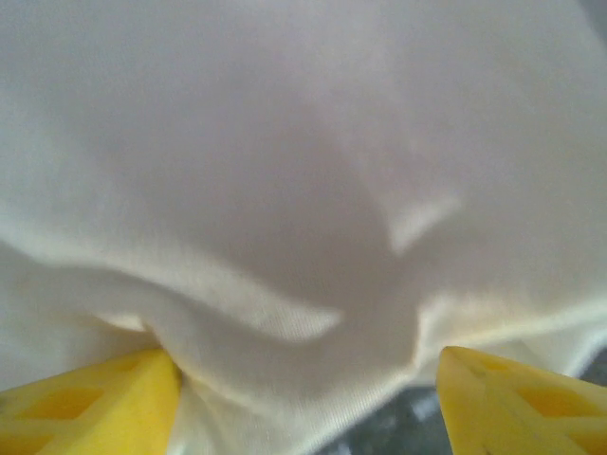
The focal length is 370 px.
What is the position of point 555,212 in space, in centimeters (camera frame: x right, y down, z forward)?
(7.1, -0.3, 10.5)

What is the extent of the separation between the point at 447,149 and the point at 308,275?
0.168 feet

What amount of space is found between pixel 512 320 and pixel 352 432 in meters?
0.059

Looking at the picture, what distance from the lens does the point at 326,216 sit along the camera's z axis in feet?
0.336

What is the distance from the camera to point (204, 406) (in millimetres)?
95

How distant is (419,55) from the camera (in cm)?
9.7

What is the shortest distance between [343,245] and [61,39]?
0.091 metres

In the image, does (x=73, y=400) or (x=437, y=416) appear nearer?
(x=73, y=400)

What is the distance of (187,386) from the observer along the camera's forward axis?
0.095m

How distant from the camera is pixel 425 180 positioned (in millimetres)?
103

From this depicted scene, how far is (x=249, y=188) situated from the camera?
0.330 ft

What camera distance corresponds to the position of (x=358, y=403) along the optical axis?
0.095m

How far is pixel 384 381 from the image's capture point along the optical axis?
3.79 inches

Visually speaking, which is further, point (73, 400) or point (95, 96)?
point (95, 96)

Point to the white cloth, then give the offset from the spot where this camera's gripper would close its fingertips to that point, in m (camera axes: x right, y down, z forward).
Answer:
(285, 142), offset (-0.006, -0.057, 0.007)

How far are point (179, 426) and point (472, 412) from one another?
7.1 cm

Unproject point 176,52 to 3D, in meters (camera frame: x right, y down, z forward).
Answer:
(-0.034, -0.045, 0.096)
